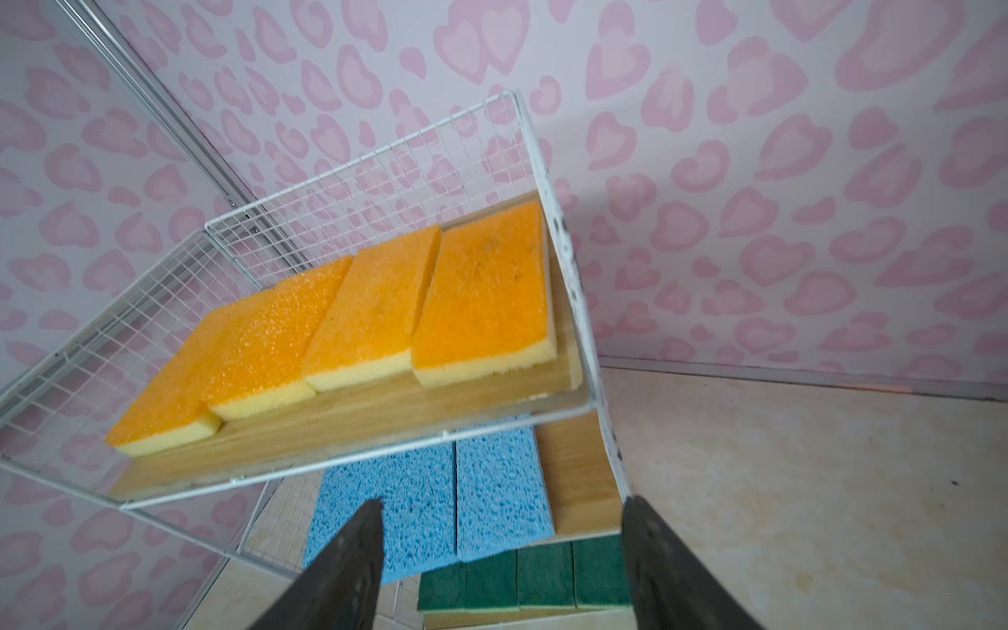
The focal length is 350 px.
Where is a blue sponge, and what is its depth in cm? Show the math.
Location: (505, 517)
Endpoints: (457, 502), (544, 484)
Size in the image = √((544 - 457)² + (502 - 484)²) = 89 px
Real size ≈ 7.4 cm
Depth = focal length × real size / size in the image = 350 × 7.4 / 89 = 29.1 cm
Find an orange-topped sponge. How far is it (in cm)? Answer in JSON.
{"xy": [484, 331], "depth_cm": 16.8}
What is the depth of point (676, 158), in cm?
40.7
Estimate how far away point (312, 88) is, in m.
0.516
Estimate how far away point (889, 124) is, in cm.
32.2
